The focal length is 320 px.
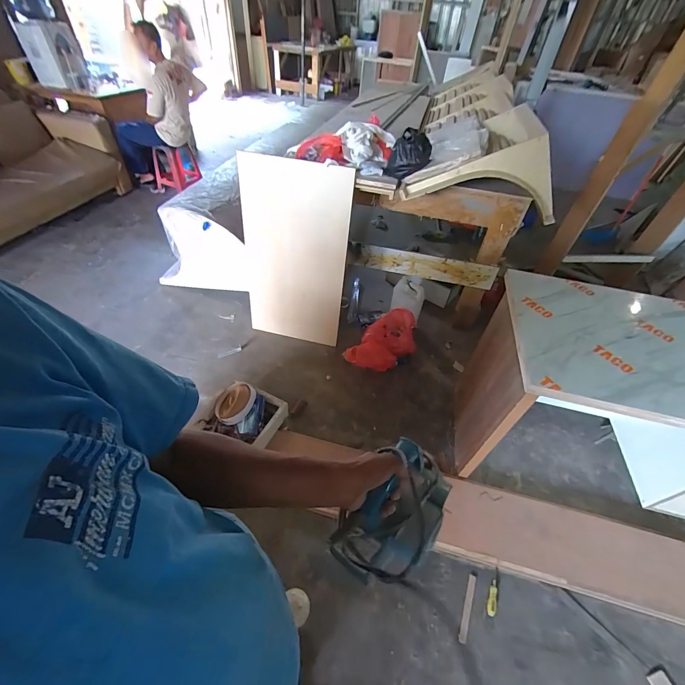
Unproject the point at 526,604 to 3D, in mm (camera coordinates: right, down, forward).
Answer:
(665, 948, 1166)

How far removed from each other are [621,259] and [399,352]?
1715mm

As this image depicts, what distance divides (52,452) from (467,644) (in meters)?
1.420

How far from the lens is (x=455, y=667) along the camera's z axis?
1032mm

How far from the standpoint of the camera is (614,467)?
5.267 ft

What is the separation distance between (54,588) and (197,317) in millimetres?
2262

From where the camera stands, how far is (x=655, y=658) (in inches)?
43.79

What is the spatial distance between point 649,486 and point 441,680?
1124mm

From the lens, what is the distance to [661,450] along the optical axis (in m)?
1.330

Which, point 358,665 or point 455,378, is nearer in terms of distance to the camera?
point 358,665

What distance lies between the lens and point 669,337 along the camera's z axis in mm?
1122

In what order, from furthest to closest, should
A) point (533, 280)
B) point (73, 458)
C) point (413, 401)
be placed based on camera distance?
1. point (413, 401)
2. point (533, 280)
3. point (73, 458)

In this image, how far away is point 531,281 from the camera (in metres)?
1.286

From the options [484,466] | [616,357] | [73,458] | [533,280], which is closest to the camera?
[73,458]

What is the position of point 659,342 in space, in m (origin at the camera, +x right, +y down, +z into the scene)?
(1.083, 0.001, 1.098)

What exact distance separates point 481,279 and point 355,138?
3.389 ft

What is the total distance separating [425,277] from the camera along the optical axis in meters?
2.023

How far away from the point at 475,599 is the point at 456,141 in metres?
1.912

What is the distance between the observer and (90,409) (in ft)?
0.705

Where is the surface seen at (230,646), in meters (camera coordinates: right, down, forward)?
(-0.085, 0.232, 0.246)

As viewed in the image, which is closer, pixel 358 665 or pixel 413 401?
pixel 358 665

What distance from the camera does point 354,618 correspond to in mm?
1097

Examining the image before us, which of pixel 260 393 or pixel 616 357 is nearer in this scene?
pixel 616 357
